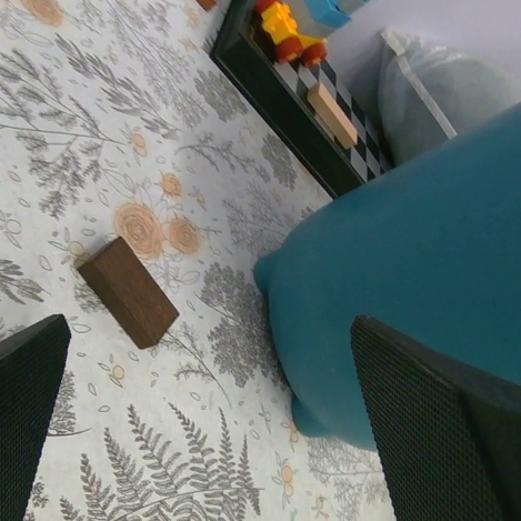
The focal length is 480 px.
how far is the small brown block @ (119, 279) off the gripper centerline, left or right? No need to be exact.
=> left 52 millimeters
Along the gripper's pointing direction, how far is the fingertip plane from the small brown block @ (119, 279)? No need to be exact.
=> approximately 79 millimeters
